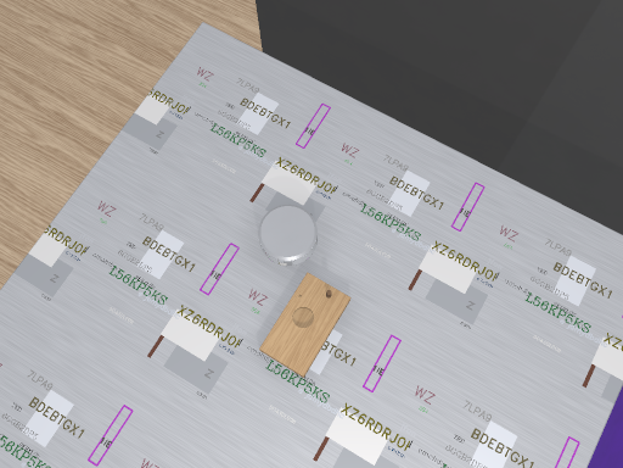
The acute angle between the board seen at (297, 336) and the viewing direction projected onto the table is 33°.
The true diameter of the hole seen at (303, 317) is 3.0 centimeters.
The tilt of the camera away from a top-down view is 19°.
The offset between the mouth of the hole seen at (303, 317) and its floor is 0.7 centimeters.
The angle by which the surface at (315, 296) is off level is 0°.
